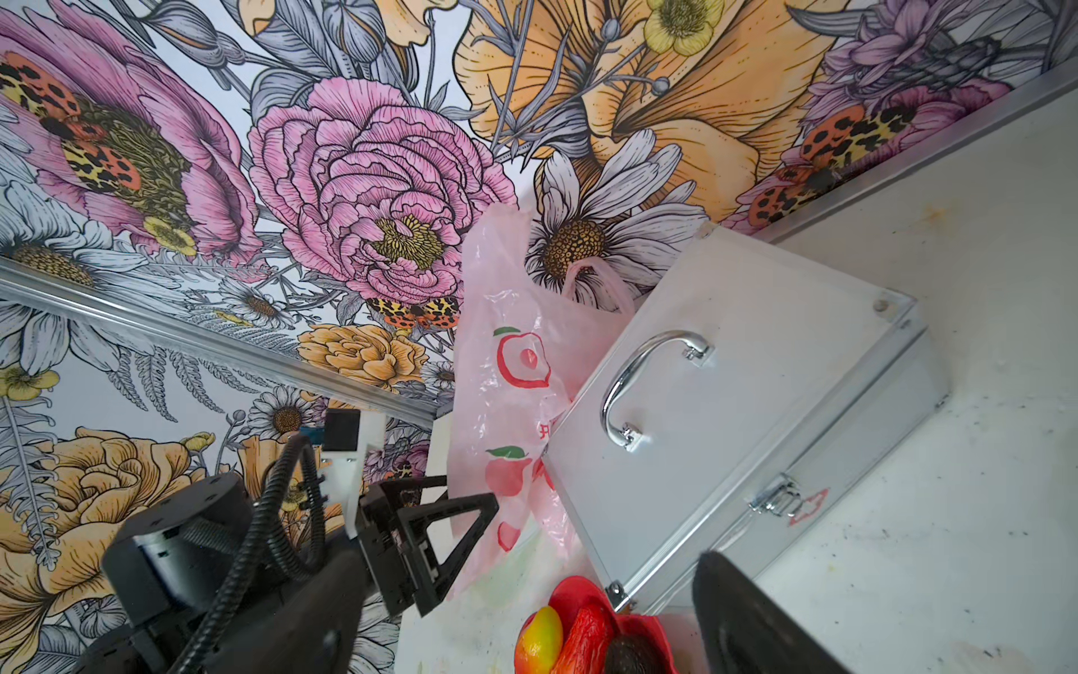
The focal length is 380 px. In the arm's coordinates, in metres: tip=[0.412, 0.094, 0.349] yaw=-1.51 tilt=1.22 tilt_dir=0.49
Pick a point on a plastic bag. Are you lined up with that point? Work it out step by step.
Plastic bag: pixel (514, 402)
Spot straight below the gripper: (868, 599)
Error right in the picture ≈ -0.189 m
Error up in the picture ≈ 0.152 m
Picture right, in the arm's axes = (cos(yaw), sin(yaw)) = (cos(-1.51), sin(-1.51)) = (0.061, -0.998)
Picture up, in the arm's axes = (-sin(yaw), cos(yaw)) = (0.998, 0.061)
Move = error right · picture right + error up · picture up = -0.189 · (0.061, -0.998) + 0.152 · (0.998, 0.061) = (0.140, 0.198) m
Goal = tip + move = (0.412, 0.094) + (0.140, 0.198) = (0.552, 0.292) m
Length of the move = √(0.140² + 0.198²) = 0.242 m
Lined up (within 0.02 m)? 0.242 ≥ 0.02, so no
